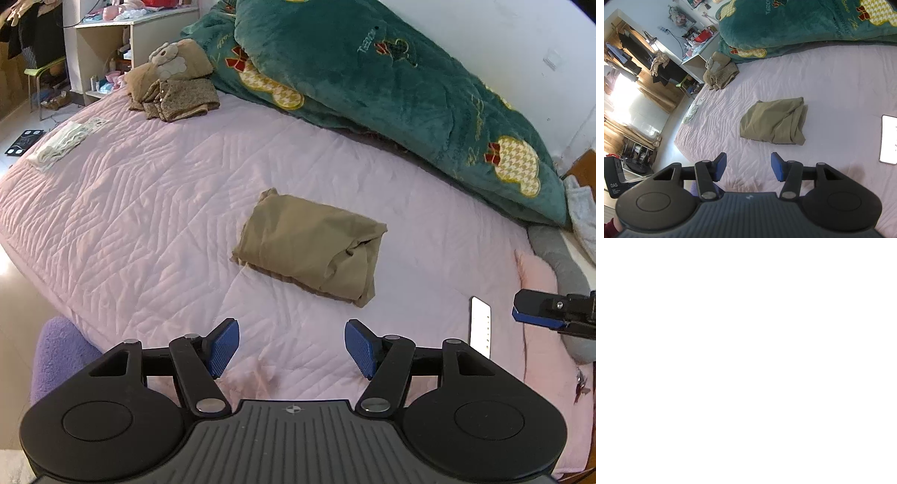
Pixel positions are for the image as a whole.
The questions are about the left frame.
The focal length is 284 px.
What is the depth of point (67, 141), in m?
0.50
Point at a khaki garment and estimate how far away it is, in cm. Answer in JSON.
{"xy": [311, 246], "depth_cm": 44.6}
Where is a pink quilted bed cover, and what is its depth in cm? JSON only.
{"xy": [149, 208], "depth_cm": 49.0}
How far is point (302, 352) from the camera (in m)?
0.43
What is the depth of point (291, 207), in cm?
48.9
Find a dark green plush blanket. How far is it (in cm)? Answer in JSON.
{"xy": [391, 82], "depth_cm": 64.5}
